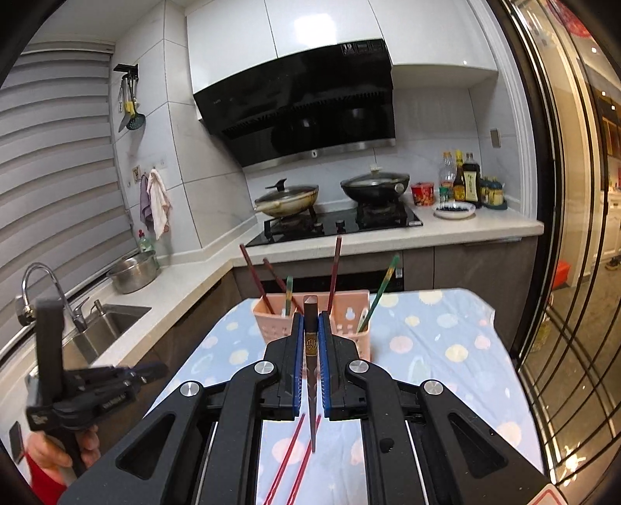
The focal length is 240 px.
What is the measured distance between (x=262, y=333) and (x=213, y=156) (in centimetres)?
104.8

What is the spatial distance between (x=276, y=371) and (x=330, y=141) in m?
1.267

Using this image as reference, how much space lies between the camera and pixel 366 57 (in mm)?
684

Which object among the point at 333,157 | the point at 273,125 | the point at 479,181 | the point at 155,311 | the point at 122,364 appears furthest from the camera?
the point at 333,157

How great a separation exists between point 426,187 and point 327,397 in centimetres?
122.8

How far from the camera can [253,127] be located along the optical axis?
3.524 feet

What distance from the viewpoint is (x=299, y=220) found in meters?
1.152

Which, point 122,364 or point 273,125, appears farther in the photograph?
point 273,125

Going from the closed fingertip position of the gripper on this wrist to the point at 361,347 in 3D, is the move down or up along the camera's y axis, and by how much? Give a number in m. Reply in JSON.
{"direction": "down", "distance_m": 0.100}

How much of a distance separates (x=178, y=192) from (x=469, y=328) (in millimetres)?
1112

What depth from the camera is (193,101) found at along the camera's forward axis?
88.9cm

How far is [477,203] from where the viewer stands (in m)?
0.916

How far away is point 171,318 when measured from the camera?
612mm

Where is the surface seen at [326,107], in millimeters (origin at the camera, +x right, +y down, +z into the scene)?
(67, -729, 971)

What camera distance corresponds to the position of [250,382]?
6.8 cm

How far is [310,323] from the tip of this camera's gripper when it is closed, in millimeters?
16

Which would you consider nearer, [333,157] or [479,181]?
[479,181]

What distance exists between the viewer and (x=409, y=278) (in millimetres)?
852

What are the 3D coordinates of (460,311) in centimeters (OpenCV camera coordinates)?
(33.9, 11.4, 46.7)

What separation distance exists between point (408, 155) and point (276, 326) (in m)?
1.208

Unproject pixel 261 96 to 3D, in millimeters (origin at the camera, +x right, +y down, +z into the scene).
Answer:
(-225, -724, 865)

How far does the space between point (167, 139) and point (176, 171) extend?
15.8 cm

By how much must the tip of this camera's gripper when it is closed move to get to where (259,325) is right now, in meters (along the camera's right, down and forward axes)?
(-0.088, 0.070, 0.254)

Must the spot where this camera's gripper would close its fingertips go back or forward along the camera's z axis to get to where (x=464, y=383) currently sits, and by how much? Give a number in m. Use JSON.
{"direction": "forward", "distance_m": 0.174}

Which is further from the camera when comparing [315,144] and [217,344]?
[315,144]

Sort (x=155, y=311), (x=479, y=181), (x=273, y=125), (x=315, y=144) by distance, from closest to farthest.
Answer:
(x=155, y=311), (x=479, y=181), (x=273, y=125), (x=315, y=144)

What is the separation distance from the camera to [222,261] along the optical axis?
36.82 inches
